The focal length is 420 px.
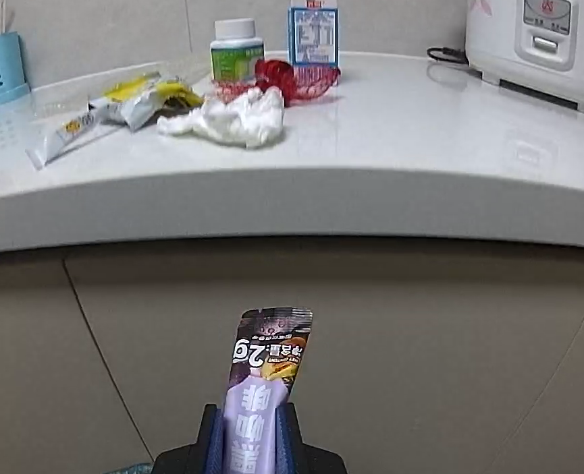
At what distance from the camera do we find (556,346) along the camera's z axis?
27.7 cm

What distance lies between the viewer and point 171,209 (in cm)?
20.8

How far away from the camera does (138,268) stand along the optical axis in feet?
0.812

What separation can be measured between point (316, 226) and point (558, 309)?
0.196m

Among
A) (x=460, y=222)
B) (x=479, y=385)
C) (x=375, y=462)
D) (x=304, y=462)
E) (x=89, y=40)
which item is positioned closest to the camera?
(x=304, y=462)

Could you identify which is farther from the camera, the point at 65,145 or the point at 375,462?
the point at 375,462

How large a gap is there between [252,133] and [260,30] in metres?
0.525

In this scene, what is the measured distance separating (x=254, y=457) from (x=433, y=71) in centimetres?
54.8

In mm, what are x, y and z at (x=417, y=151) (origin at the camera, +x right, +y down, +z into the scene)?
(69, -49, 219)

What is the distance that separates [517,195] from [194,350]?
235 millimetres

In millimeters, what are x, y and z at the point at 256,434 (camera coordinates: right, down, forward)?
(-10, 57, 110)

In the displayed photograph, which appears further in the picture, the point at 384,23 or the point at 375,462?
the point at 384,23

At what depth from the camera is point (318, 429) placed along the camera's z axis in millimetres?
331

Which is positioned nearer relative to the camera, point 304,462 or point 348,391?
point 304,462

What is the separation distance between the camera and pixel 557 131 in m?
0.305

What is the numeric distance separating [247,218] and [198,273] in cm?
6.0

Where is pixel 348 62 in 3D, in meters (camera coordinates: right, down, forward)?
(0.082, -0.247, 0.545)

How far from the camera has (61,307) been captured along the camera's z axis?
0.873 ft

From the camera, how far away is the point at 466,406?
0.316m

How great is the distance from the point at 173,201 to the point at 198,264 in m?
0.054

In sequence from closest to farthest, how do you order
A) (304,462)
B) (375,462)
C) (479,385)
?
(304,462) < (479,385) < (375,462)

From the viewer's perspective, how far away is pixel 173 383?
306 millimetres

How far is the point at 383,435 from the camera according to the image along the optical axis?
33.6 centimetres
